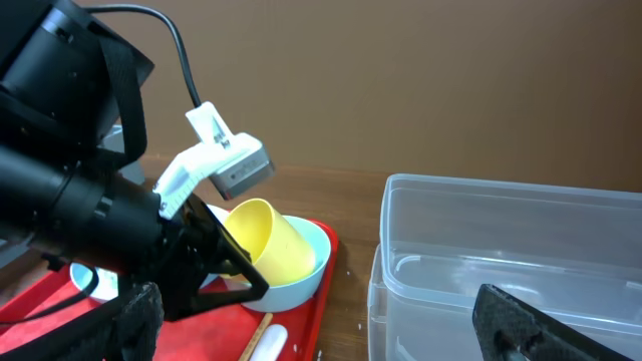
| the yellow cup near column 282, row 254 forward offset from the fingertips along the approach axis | 17.8 cm |
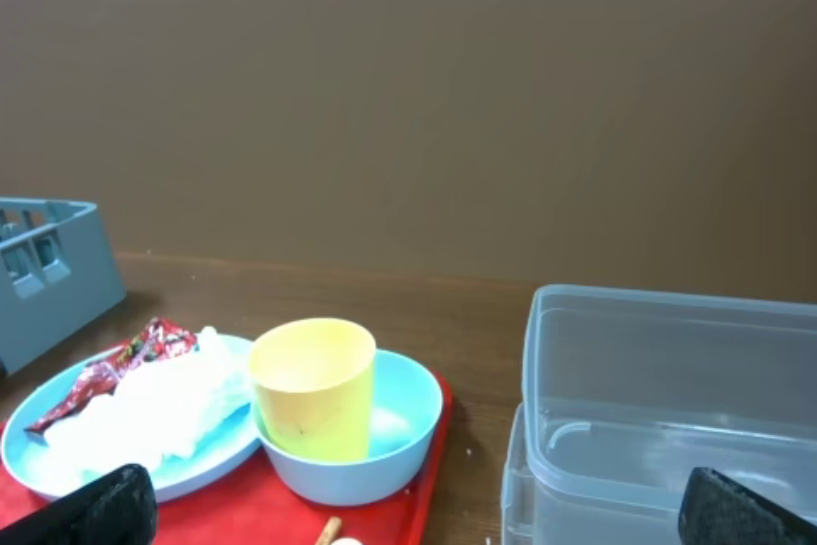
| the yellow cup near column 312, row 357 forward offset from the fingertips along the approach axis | 22.5 cm |
